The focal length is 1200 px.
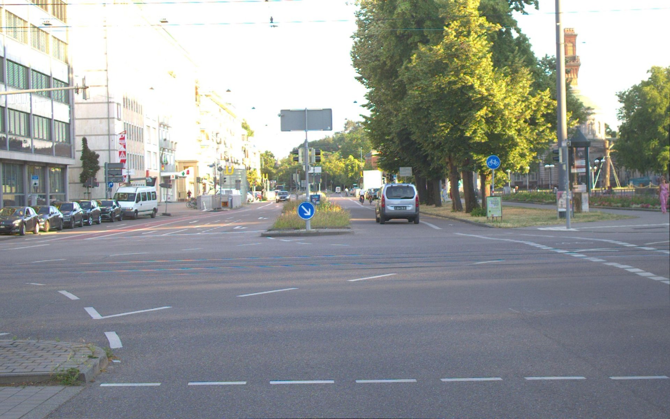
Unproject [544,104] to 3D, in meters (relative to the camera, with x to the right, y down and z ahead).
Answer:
(10.69, -5.03, 60.35)

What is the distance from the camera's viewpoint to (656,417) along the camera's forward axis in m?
8.35

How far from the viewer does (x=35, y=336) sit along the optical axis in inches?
530

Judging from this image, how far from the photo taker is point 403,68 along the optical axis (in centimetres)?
7437

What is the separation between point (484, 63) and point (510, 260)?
116ft

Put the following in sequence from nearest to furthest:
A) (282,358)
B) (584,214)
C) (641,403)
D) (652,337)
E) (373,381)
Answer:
(641,403), (373,381), (282,358), (652,337), (584,214)

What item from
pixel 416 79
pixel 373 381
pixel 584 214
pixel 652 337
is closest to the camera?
pixel 373 381

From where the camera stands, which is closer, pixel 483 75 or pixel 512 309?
pixel 512 309

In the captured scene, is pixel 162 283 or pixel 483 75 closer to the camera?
pixel 162 283

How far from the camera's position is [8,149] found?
76938 mm

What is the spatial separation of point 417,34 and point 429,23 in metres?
1.82

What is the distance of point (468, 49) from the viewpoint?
58278 mm

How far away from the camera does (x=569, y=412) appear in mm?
8557

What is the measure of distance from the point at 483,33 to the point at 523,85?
4141 mm

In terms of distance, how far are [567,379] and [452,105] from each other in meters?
50.7

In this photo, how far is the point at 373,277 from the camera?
66.3 feet

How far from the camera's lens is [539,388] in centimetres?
959

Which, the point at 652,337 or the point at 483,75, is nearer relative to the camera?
the point at 652,337

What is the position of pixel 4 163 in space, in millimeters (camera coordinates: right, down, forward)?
(-21660, -2746, 78807)

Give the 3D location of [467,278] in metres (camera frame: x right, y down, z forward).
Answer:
(2.26, 1.21, 20.02)

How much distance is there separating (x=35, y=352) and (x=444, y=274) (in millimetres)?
10678

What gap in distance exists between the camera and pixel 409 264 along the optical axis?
23489mm

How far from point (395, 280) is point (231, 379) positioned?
9744 mm
